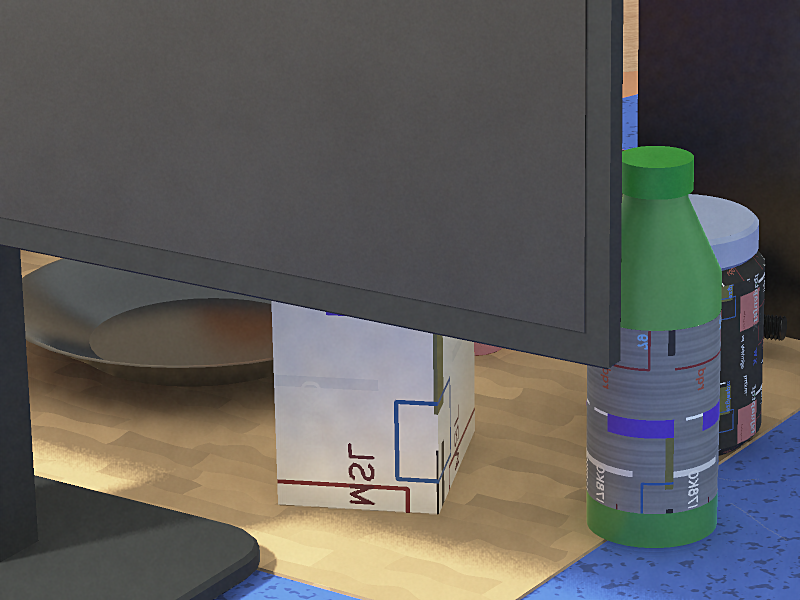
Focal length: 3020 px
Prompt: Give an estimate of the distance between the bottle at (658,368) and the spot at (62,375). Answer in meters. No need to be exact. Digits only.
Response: 0.3

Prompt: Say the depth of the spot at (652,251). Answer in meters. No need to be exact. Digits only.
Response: 1.2

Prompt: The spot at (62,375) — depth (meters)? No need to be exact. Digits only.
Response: 1.4

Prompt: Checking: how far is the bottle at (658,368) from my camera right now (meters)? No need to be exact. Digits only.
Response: 1.2

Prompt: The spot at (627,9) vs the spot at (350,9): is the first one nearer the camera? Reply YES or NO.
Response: NO

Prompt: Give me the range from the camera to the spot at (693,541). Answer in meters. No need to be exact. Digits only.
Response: 1.2

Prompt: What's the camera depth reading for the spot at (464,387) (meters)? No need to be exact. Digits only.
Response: 1.3

